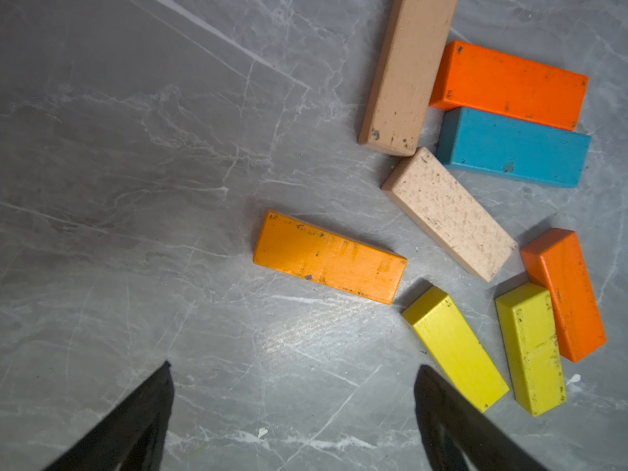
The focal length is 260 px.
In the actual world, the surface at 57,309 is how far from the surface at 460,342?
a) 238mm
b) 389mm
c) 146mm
a) 238mm
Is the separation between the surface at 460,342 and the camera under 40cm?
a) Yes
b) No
a) Yes
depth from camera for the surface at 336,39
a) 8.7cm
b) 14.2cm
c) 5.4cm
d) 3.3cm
b) 14.2cm
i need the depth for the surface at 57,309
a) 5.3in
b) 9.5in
a) 5.3in
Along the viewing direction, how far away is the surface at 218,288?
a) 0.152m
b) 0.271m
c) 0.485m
a) 0.152m
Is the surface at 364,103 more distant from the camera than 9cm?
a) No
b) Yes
b) Yes
